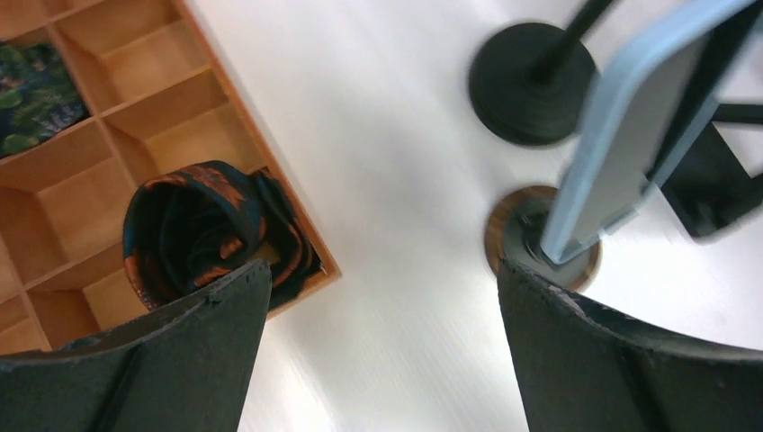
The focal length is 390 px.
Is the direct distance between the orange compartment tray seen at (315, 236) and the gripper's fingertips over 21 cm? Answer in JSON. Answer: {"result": false}
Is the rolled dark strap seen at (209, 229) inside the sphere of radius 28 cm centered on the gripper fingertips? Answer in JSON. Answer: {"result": true}
